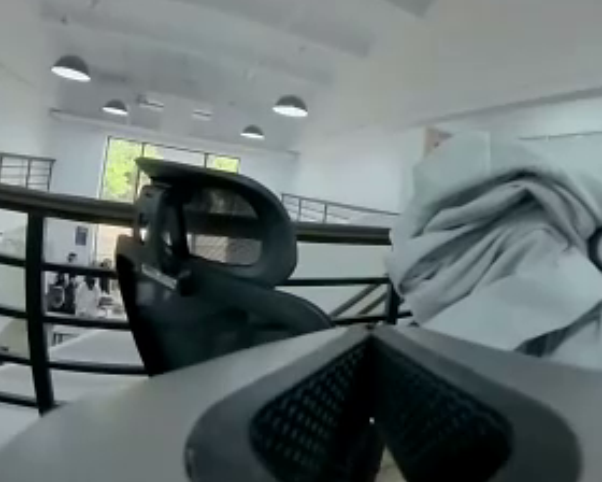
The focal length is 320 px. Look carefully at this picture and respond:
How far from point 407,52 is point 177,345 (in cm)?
429.4

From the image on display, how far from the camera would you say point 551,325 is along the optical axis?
13.7cm

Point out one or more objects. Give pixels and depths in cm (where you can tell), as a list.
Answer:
- black office chair (209, 278): 49.6 cm
- black railing (5, 235)
- garment (529, 254): 15.3 cm

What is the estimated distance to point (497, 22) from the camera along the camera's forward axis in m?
2.330

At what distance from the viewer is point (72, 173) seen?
638.5 cm

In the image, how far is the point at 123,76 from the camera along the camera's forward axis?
570.6 cm

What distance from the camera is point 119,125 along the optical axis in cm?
660.9

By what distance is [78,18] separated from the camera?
4076mm

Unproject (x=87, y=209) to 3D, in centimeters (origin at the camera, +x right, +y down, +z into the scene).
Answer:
(-72.7, -7.6, 105.1)

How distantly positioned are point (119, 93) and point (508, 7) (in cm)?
702.2

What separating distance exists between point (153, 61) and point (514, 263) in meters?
6.623

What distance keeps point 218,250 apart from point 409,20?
4470mm

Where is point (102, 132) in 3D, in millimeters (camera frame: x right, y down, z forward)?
(-4488, -2172, 6628)

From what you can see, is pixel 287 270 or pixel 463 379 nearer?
pixel 463 379

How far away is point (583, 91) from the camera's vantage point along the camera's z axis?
1711mm

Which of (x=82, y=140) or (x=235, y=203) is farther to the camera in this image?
(x=82, y=140)

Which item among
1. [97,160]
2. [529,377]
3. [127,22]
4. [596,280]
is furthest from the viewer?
[97,160]

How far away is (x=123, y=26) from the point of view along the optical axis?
14.096ft
